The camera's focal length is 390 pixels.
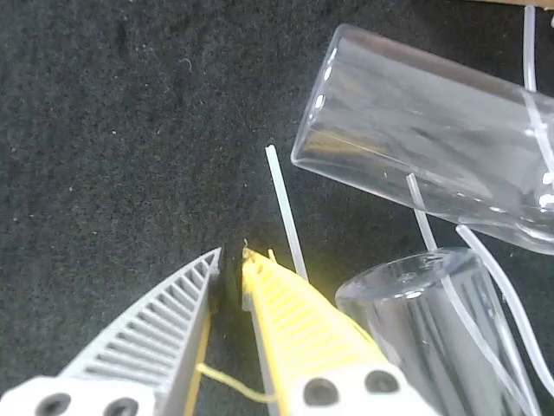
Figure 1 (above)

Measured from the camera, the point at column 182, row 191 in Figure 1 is 138 mm away.
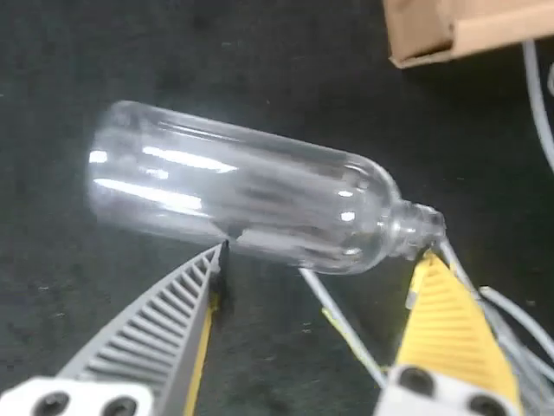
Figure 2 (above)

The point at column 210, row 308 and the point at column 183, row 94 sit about 81 mm from each other.
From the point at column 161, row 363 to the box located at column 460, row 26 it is 101 mm.
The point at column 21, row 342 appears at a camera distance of 181 mm.
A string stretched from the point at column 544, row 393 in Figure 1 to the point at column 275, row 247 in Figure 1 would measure 102 mm.
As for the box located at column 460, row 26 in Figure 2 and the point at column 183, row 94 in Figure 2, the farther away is the point at column 183, row 94 in Figure 2.
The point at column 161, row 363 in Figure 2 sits 93 mm from the camera.
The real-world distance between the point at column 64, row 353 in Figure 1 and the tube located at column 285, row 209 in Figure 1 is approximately 89 mm.
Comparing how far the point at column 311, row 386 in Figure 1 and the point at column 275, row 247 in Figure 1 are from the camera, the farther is the point at column 275, row 247 in Figure 1.
